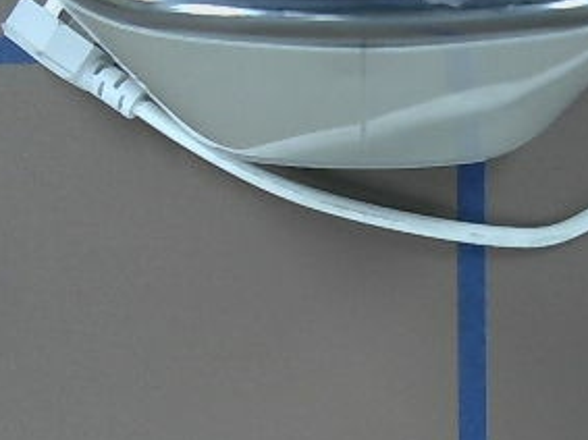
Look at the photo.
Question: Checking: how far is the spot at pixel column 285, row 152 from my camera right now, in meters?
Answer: Roughly 0.302 meters from the viewpoint.

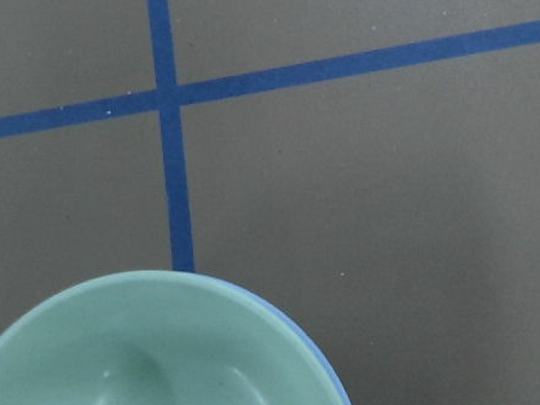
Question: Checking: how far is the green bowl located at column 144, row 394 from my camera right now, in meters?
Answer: Roughly 0.231 meters from the viewpoint.

